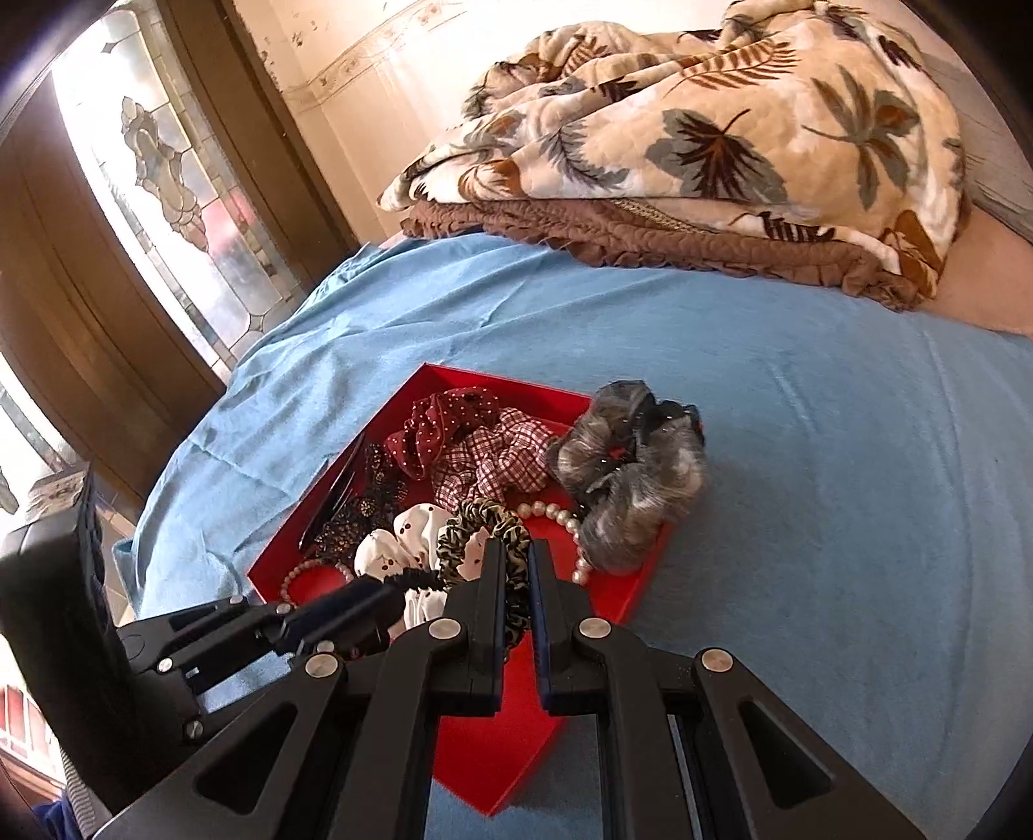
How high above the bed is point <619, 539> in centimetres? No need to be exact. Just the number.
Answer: 5
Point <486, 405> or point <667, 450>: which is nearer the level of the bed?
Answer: point <486, 405>
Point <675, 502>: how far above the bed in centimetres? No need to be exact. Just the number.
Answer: 6
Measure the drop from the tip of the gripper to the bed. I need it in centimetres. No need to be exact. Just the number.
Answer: 10
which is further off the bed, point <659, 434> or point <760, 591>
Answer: point <659, 434>
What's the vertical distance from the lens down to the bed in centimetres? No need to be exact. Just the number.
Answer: 21
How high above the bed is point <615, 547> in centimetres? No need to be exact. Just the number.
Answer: 5
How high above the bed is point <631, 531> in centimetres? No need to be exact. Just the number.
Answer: 5
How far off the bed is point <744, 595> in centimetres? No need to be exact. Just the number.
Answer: 0
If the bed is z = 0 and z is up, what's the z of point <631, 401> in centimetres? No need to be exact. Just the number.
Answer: 6
